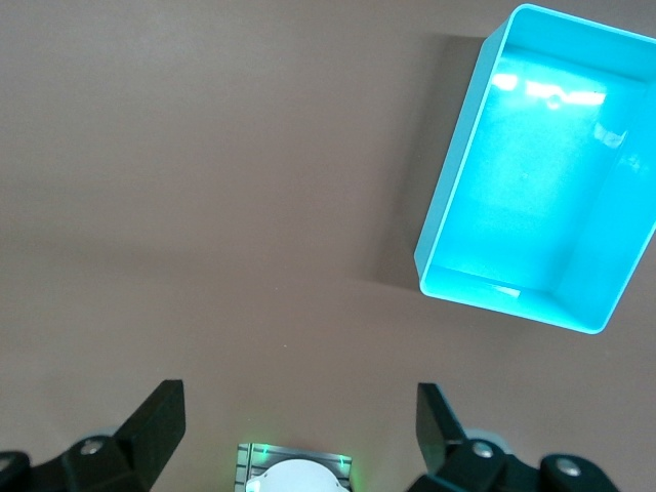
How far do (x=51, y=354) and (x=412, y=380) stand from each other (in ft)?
1.886

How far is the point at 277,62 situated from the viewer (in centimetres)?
49.8

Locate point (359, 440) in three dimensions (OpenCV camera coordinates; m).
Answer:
(0.049, 0.325, 0.665)

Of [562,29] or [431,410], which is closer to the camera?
[431,410]

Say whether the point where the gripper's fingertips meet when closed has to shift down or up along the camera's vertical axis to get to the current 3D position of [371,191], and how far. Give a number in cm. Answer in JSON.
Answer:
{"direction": "up", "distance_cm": 13.7}

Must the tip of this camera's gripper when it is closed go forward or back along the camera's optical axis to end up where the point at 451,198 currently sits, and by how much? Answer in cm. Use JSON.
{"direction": "forward", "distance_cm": 28.1}

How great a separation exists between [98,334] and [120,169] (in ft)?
0.864

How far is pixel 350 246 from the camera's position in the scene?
567mm

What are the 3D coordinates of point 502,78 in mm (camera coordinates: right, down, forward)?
(219, -216, 501)

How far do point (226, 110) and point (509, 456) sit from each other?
0.507 m

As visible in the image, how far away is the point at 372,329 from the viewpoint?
605mm

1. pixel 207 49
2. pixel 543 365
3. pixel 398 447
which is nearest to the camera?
pixel 207 49

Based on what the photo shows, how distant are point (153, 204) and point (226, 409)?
1.147 ft

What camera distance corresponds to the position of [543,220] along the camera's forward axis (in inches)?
21.79

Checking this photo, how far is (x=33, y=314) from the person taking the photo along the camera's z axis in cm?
60.3

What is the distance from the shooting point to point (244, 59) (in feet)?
1.631

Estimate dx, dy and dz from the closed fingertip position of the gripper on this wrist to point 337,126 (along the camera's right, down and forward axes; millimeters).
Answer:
(20, -219, 356)

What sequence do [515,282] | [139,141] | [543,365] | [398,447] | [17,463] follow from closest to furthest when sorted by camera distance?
1. [17,463]
2. [139,141]
3. [515,282]
4. [543,365]
5. [398,447]

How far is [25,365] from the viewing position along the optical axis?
0.629m

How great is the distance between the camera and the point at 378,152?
0.529 m

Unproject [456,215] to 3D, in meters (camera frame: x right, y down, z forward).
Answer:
(0.176, -0.045, 0.554)

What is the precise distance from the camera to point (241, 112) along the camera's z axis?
20.28 inches

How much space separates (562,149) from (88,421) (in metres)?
0.843

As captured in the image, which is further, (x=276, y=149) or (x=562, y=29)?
(x=276, y=149)

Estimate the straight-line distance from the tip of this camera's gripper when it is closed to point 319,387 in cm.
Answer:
50.1

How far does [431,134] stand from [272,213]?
0.784ft

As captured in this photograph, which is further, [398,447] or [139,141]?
[398,447]
